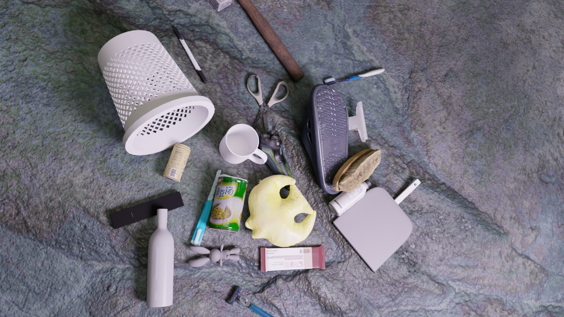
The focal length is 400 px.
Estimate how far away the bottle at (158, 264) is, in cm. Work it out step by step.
Edge pixels: (161, 208), (159, 307)
Real size across the view ≈ 20.6 cm
Size in pixels = √((161 − 159)² + (307 − 208)²) = 99 px
Depth = focal length × real size ÷ size in pixels = 400 × 20.6 ÷ 99 = 83.2 cm
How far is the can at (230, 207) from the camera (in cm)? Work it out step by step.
Edge pixels: (233, 176), (222, 229)
Real size across the view ≈ 12.1 cm
Size in pixels = √((233 − 222)² + (229 − 176)²) = 54 px
Depth = focal length × real size ÷ size in pixels = 400 × 12.1 ÷ 54 = 89.6 cm
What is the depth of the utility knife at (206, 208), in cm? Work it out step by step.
Edge pixels: (219, 169), (194, 245)
Real size across the view ≈ 17.9 cm
Size in pixels = √((219 − 194)² + (245 − 169)²) = 80 px
Depth = focal length × real size ÷ size in pixels = 400 × 17.9 ÷ 80 = 89.5 cm
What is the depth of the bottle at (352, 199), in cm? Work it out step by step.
Edge pixels: (331, 211), (369, 181)
Real size across the view ≈ 11.8 cm
Size in pixels = √((369 − 331)² + (211 − 181)²) = 48 px
Depth = focal length × real size ÷ size in pixels = 400 × 11.8 ÷ 48 = 98.3 cm
